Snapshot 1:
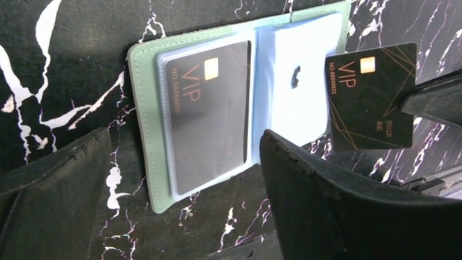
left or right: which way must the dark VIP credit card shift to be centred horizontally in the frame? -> left
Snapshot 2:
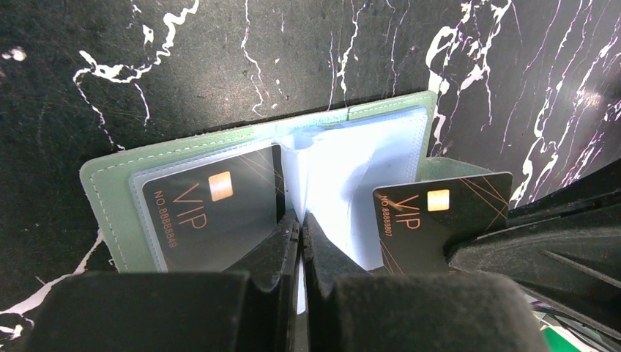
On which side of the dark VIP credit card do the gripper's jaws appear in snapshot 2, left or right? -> left
